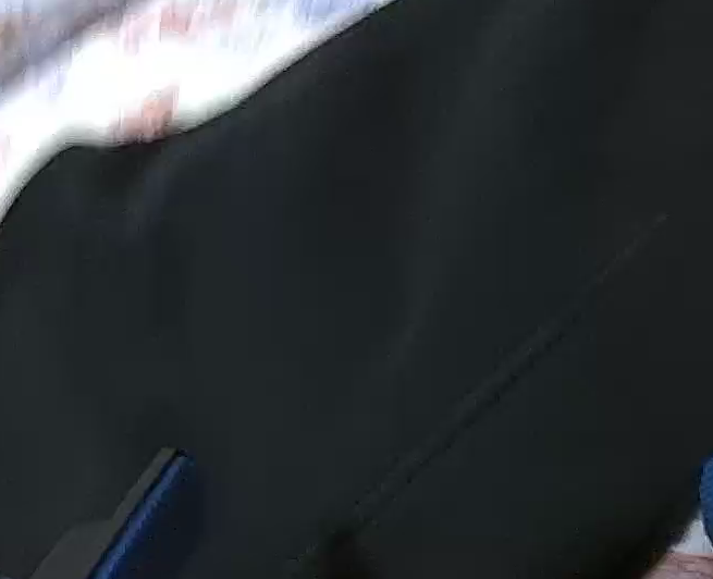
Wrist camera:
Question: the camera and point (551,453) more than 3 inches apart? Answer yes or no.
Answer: Yes

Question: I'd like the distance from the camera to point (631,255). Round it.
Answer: ~20 centimeters

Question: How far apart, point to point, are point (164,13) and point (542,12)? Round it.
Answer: ~32 centimeters

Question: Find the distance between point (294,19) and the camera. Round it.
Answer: ~40 centimeters

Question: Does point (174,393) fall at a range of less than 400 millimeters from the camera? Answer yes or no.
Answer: Yes

